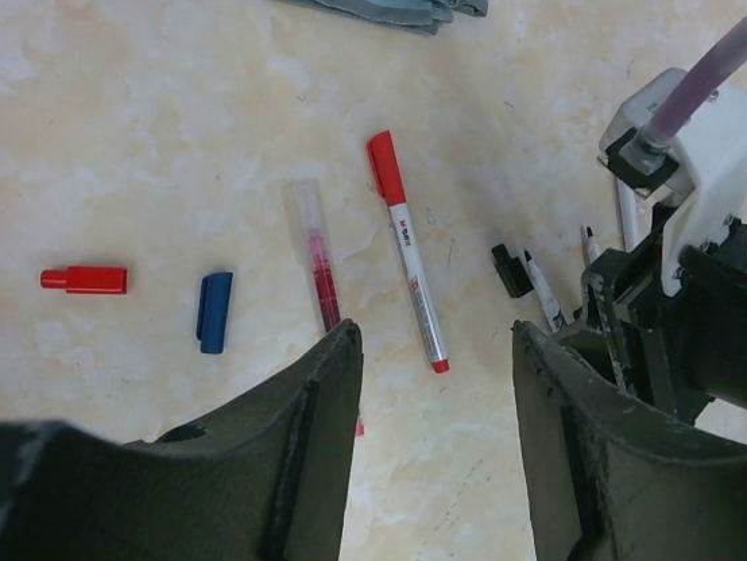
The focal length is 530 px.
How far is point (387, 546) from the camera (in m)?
0.298
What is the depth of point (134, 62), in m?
0.264
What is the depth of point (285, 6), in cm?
29.0
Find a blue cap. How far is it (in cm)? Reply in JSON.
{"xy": [215, 297], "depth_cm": 26.3}
